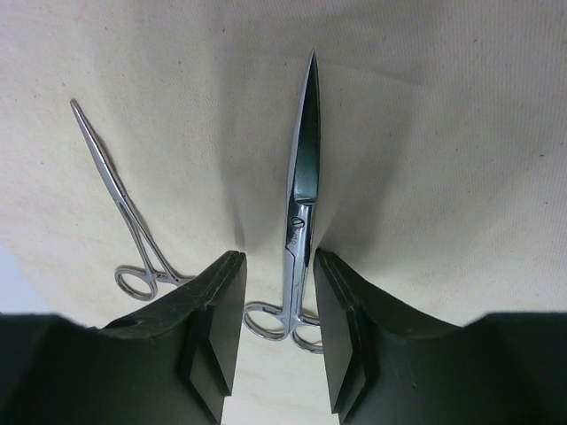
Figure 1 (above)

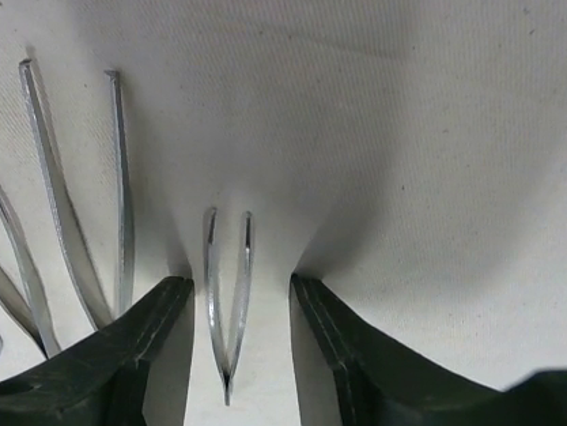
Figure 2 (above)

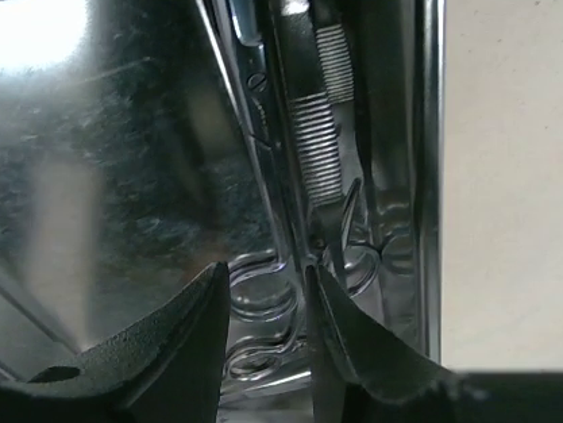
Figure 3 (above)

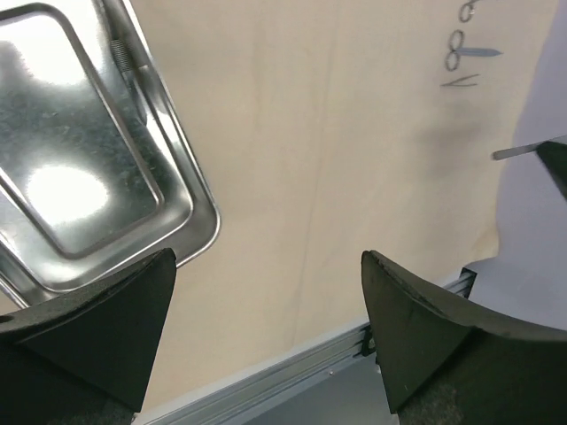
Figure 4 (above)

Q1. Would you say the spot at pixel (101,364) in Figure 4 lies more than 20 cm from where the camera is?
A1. Nope

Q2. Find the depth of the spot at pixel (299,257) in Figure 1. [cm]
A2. 14.4

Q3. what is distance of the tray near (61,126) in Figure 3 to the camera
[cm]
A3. 12.5

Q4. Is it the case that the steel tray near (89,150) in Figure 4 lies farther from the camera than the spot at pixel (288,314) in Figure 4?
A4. Nope

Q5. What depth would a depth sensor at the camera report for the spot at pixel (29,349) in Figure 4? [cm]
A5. 6.3

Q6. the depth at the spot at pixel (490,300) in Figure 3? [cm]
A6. 22.7

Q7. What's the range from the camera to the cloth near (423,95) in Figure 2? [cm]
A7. 10.1

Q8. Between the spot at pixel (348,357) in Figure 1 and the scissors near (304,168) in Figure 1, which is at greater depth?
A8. scissors near (304,168) in Figure 1

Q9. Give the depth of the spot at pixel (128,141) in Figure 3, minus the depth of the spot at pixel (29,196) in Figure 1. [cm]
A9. -3.3

